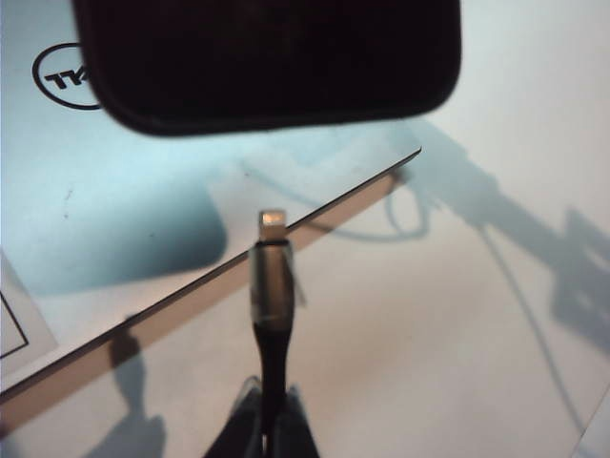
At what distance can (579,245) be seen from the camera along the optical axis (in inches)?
12.90

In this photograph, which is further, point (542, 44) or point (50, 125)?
point (542, 44)

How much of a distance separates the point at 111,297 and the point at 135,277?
0.039 ft

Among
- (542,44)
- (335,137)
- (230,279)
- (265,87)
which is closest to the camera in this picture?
(265,87)

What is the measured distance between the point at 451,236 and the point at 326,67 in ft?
0.72

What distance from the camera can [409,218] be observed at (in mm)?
274

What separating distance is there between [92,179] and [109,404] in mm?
92

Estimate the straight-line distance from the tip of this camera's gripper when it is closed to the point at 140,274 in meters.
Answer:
0.10

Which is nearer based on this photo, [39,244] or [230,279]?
[39,244]

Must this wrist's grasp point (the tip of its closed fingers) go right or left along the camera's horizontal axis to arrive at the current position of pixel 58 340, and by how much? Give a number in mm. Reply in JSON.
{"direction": "left", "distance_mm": 83}

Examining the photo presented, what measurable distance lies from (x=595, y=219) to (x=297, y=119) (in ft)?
1.16

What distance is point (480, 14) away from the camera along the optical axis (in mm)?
420

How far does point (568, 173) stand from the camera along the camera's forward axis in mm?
363

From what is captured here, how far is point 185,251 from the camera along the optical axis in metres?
0.19

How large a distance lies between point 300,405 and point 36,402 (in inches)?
4.16

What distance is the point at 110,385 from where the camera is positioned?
174 millimetres

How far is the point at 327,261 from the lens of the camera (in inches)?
9.32

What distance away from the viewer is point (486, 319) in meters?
0.26

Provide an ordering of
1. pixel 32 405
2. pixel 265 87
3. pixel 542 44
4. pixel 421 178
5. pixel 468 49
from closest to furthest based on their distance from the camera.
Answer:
1. pixel 265 87
2. pixel 32 405
3. pixel 421 178
4. pixel 468 49
5. pixel 542 44

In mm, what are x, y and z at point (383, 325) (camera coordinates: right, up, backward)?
(38, -52, -234)

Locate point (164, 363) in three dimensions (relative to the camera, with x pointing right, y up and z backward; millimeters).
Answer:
(-63, -56, -185)

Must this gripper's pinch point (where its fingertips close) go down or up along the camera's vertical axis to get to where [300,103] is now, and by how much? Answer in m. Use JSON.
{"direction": "up", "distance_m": 0.062}

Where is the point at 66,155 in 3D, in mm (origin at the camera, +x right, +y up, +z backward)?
(-106, 32, -187)

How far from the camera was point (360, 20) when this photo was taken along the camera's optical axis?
0.277 ft

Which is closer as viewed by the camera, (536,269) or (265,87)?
(265,87)

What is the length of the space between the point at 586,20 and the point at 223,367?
0.58 meters

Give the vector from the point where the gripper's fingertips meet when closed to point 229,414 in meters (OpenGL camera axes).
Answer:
(-0.027, -0.041, -0.091)
